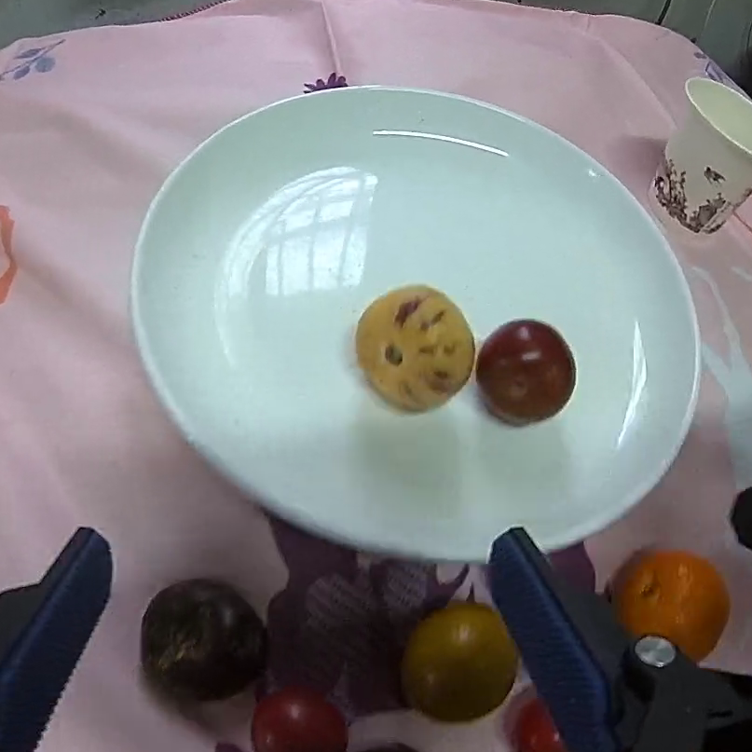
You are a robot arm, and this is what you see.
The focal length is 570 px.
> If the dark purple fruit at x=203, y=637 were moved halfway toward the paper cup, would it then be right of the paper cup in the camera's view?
no
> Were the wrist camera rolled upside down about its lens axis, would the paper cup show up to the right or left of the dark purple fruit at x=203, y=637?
left
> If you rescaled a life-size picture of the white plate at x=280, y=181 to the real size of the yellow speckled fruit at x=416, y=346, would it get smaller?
yes
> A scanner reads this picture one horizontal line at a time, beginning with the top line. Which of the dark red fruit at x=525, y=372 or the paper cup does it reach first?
the paper cup
